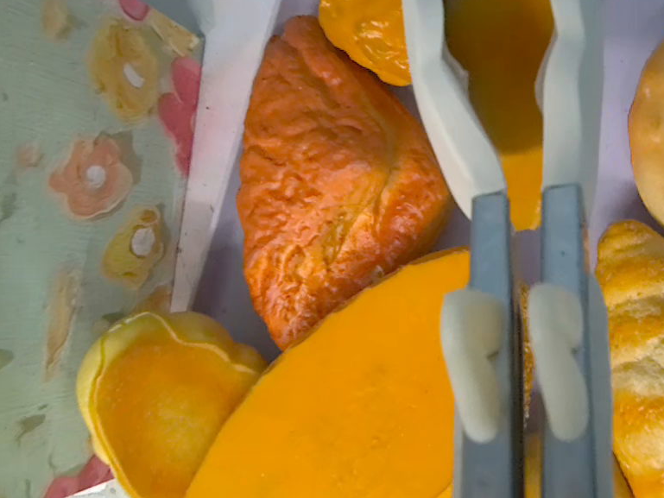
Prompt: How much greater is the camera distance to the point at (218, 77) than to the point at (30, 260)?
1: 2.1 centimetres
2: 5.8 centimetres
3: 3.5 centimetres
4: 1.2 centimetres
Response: 2

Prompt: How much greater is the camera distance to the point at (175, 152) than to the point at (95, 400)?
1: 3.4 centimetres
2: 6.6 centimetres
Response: 2

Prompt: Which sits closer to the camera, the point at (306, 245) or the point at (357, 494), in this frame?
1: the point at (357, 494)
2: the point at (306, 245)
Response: 1

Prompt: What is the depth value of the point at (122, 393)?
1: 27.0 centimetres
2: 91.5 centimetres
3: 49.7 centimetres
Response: 1

